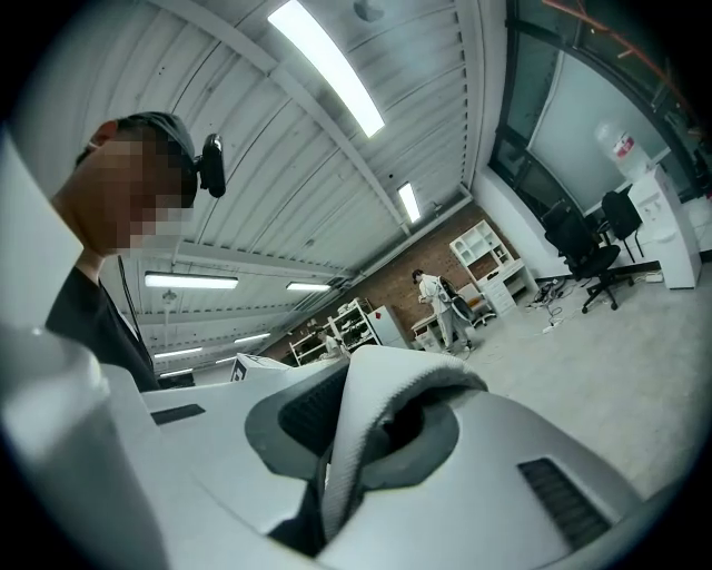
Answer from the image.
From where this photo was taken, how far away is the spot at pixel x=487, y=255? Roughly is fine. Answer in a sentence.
The depth is 3.4 meters.
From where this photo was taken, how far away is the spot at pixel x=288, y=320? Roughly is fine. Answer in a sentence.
The depth is 5.1 meters.
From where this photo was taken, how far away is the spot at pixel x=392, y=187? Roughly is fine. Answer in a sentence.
The depth is 2.6 meters.
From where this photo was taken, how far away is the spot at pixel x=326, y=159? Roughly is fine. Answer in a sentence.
The depth is 1.7 meters.
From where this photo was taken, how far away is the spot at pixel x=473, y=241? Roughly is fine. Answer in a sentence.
The depth is 3.5 meters.
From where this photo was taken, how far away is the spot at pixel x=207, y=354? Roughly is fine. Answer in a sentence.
The depth is 4.0 meters.
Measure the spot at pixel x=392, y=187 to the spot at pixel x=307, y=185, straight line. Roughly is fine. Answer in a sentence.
That's roughly 1.5 meters.
